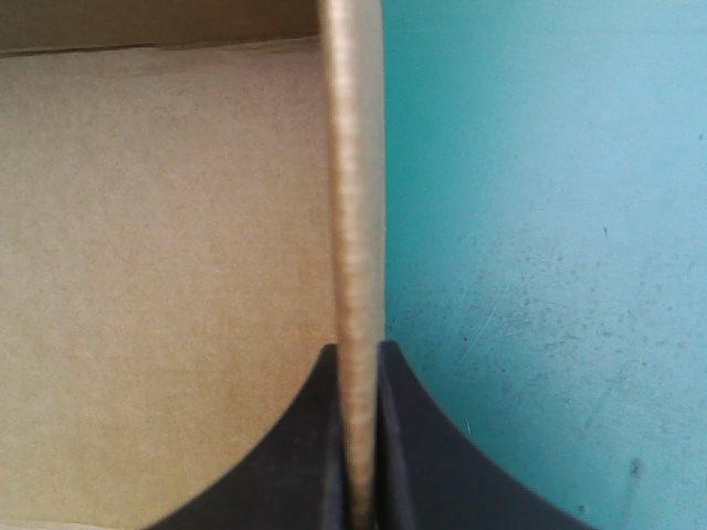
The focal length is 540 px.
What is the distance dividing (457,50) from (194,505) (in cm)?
45.9

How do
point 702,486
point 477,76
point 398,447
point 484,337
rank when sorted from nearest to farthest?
point 398,447 → point 702,486 → point 484,337 → point 477,76

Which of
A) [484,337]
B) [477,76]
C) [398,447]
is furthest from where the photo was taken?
[477,76]

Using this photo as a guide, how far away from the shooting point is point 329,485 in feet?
0.227

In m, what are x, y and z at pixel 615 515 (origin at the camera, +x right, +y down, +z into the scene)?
(0.148, 0.155, 0.309)

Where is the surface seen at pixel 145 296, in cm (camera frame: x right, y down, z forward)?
(-7.6, 2.1, 20.1)

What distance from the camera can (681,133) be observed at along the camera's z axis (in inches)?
14.69

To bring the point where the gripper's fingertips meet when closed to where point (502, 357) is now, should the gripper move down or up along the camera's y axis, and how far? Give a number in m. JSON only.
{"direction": "down", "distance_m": 0.046}

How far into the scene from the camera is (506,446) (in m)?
0.342

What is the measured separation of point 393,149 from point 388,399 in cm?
37.7

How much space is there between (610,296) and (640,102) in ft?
0.478

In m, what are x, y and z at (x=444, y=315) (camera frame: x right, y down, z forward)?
(0.065, 0.054, 0.387)

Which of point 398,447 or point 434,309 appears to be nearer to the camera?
point 398,447

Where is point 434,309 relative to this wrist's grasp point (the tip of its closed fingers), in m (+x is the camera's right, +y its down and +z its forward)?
(0.057, 0.018, 0.268)

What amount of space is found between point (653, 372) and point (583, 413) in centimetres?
4.7

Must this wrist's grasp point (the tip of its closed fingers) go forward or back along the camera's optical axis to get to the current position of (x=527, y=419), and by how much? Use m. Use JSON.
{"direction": "forward", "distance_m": 0.221}

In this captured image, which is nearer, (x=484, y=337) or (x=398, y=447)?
(x=398, y=447)

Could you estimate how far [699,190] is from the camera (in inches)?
13.98

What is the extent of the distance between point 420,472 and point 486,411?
30.2 centimetres

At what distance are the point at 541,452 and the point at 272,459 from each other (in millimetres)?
304

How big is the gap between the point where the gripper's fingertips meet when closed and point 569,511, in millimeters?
263

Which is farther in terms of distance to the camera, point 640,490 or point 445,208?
point 445,208

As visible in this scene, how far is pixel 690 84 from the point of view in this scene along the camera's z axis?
384 mm

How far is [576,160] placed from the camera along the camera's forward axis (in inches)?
15.48

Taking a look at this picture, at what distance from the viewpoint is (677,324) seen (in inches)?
13.07

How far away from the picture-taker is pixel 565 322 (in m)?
0.356

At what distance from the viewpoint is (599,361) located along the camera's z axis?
0.340 metres
